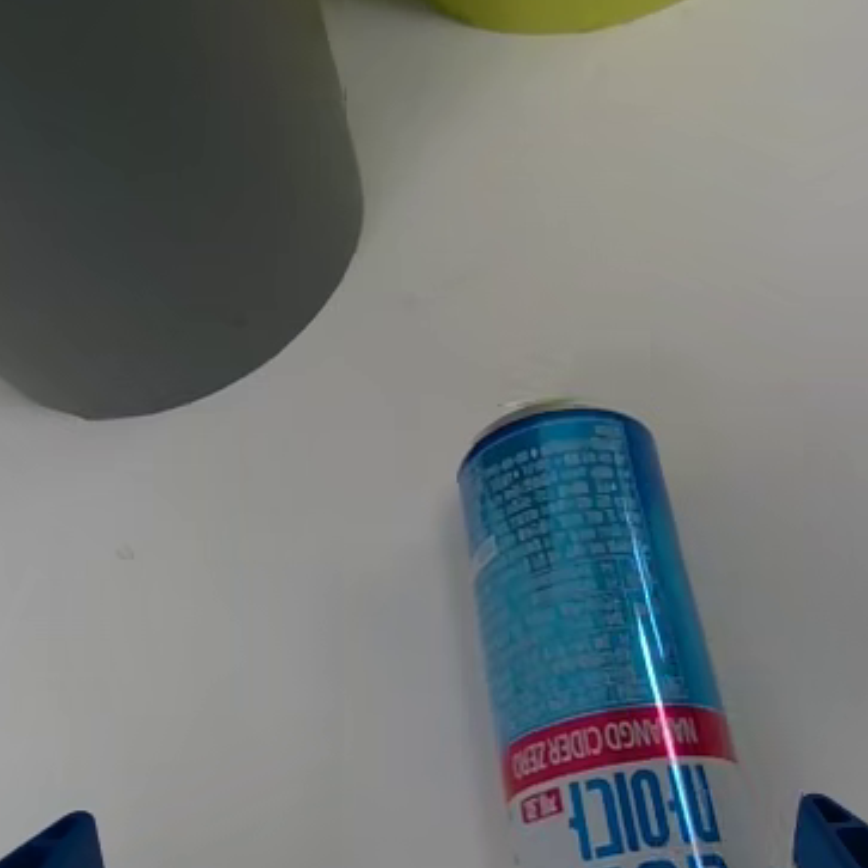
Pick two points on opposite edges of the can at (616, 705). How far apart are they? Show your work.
True size ~ 5.2 cm
Edge pixels: (488, 722), (718, 692)
Size in pixels = sqrt((718 - 488)**2 + (722 - 692)**2) = 232 px
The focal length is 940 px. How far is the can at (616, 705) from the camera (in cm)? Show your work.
Depth = focal length * true size / size in pixels = 940 * 5.2 / 232 = 21.1 cm
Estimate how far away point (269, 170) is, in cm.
27.0
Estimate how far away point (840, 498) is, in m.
0.255
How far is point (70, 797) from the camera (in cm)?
26.8
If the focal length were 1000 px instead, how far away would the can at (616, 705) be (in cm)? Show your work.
Depth = focal length * true size / size in pixels = 1000 * 5.2 / 232 = 22.4 cm
